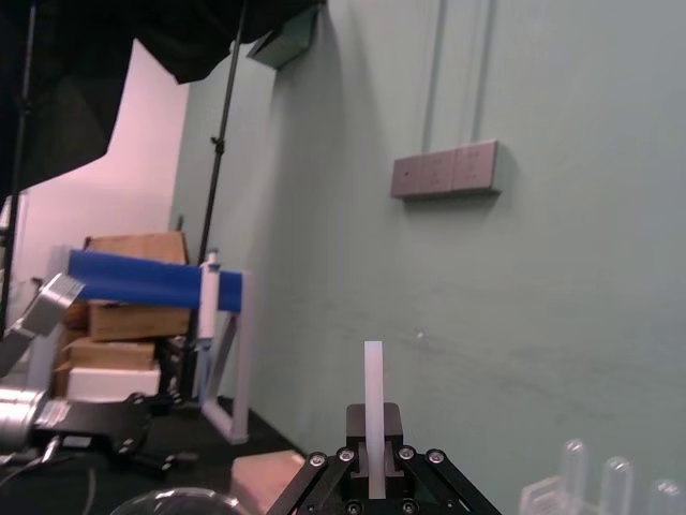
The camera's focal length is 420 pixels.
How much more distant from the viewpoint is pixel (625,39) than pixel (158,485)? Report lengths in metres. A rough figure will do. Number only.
0.11
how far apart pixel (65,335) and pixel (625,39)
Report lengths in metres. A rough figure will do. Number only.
2.27
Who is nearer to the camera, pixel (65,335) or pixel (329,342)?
pixel (329,342)
